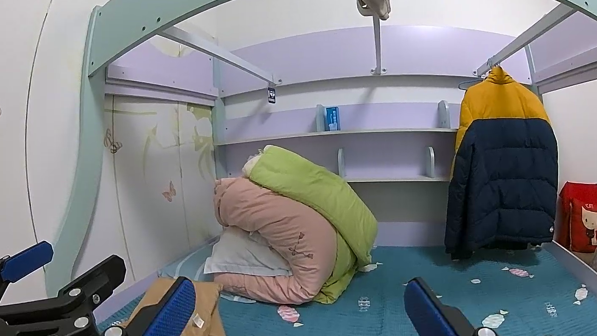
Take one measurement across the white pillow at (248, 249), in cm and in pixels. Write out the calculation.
True size ≈ 15.8 cm
Edges: (247, 274), (249, 234)
Size in the image = sqrt((249 - 247)^2 + (274 - 234)^2) = 40 px
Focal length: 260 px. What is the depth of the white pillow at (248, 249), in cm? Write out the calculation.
Depth = focal length * true size / size in the image = 260 * 15.8 / 40 = 102.7 cm
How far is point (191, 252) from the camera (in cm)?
130.5
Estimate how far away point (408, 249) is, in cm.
131.2
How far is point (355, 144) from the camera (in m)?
1.301
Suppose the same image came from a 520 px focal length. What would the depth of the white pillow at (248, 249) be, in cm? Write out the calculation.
Depth = focal length * true size / size in the image = 520 * 15.8 / 40 = 205.4 cm
